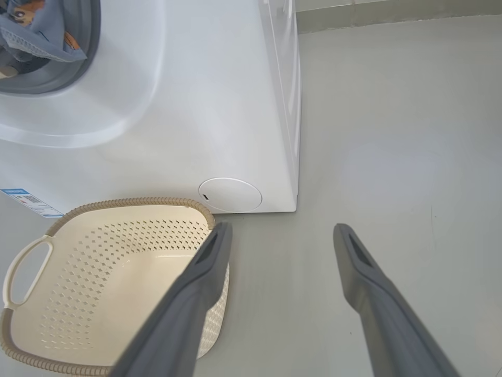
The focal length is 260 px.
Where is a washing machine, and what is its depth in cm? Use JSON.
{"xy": [191, 104], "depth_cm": 27.6}
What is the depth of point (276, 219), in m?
0.453
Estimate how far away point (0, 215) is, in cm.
59.4
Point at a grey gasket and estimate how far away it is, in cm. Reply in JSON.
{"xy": [92, 37], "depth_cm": 24.2}
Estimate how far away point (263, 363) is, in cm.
33.3
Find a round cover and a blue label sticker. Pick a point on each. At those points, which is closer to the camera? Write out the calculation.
Round cover: at (230, 194), depth ≈ 41.3 cm
Blue label sticker: at (25, 201), depth ≈ 48.3 cm
Depths: 41.3 < 48.3
Closer: round cover
